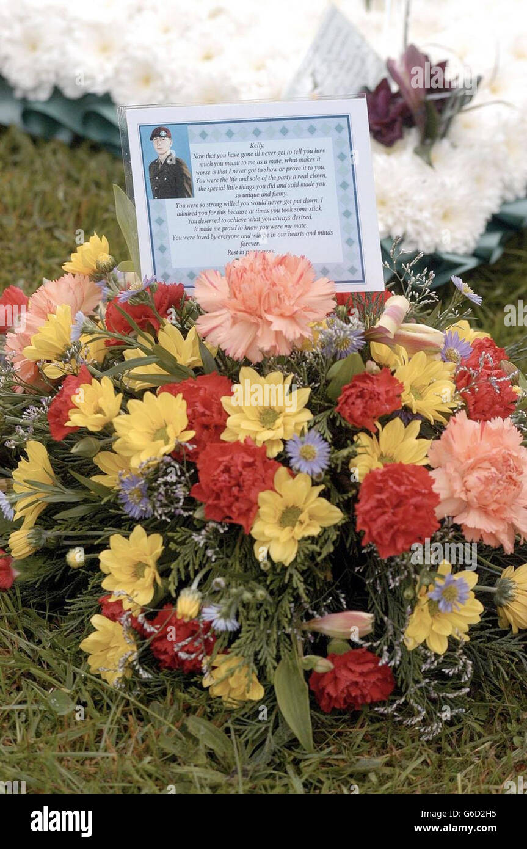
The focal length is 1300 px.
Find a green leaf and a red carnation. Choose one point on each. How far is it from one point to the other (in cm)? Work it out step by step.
Green leaf: pixel (294, 700), depth ≈ 71.2 cm
Red carnation: pixel (396, 507), depth ≈ 68.3 cm
Gap across the image ≈ 11.9 cm
Depth gap = 71.2 − 68.3 = 2.9 cm
Distance = √(gap across the image² + depth gap²) = √(11.9² + 2.9²) = 12.2 cm
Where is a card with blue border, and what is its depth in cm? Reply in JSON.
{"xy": [254, 187], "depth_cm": 80.2}
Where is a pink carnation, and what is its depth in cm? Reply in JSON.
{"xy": [262, 304], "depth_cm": 72.2}
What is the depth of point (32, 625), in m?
0.807
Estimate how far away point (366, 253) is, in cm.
80.2
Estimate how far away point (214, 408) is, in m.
0.731
